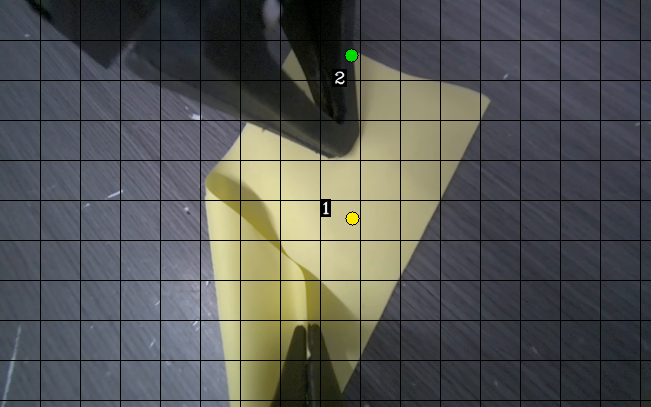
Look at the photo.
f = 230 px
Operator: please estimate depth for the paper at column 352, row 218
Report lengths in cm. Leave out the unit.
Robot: 10.4
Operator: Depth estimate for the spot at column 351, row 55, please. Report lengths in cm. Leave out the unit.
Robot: 7.9
